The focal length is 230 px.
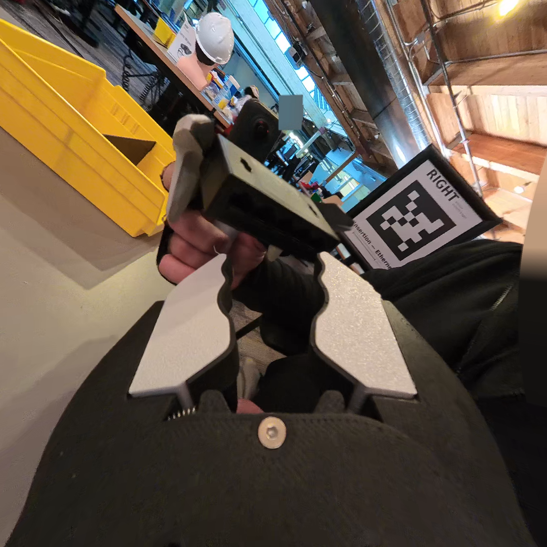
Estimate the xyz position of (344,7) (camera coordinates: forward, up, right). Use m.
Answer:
(3.022, 3.498, 0.936)

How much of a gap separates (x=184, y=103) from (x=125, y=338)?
2.346m

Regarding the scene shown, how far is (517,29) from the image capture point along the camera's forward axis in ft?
8.000

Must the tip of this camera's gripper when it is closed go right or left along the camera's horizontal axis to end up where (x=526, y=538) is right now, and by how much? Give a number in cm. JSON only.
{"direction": "right", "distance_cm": 4.3}

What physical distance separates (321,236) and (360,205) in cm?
57.7

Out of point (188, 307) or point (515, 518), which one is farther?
point (188, 307)

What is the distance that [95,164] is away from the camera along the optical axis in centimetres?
31.4

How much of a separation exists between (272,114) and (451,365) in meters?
0.315

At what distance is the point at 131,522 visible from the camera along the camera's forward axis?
3.8 centimetres

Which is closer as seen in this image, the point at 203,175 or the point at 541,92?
the point at 203,175

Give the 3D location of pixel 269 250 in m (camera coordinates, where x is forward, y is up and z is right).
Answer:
(0.196, 0.020, -0.004)

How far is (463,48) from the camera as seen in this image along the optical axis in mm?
3090

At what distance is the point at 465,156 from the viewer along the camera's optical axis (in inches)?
153.62

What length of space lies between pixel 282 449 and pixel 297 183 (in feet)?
15.106

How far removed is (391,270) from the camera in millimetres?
397

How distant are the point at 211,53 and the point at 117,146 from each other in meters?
1.420

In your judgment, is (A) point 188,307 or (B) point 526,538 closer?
(B) point 526,538

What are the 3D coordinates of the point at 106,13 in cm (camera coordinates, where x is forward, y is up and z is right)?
(429.4, 486.9, -312.6)

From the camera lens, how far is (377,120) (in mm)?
4087

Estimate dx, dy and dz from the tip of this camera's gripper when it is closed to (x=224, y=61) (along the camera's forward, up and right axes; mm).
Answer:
(1258, 1284, -302)

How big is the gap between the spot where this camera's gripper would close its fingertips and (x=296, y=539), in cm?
11.9

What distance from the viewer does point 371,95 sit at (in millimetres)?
3812

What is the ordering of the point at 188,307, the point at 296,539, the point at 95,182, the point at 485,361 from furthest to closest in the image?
1. the point at 95,182
2. the point at 485,361
3. the point at 188,307
4. the point at 296,539

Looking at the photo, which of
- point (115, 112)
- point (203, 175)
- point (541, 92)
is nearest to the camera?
point (203, 175)

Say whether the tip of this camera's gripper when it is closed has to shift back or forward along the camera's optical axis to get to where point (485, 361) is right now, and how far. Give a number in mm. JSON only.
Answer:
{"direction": "forward", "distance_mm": 80}

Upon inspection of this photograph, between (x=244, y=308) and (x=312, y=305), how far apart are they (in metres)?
1.436

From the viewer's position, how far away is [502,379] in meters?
0.206
